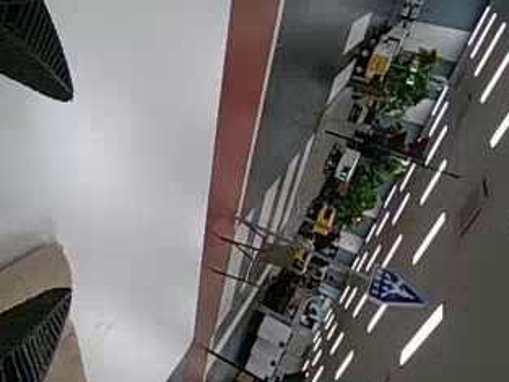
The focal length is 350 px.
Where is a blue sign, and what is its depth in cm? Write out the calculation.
Position in the image: (391, 293)
Edges: (370, 283), (421, 295)
Size in pixels = sqrt((421 - 370)^2 + (295 - 283)^2) = 52 px
Real size: about 45.6 cm
Depth = focal length * real size / size in pixels = 350 * 45.6 / 52 = 306.9 cm
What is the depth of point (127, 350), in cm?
64.9
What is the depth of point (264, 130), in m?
3.686
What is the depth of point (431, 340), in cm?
458.4
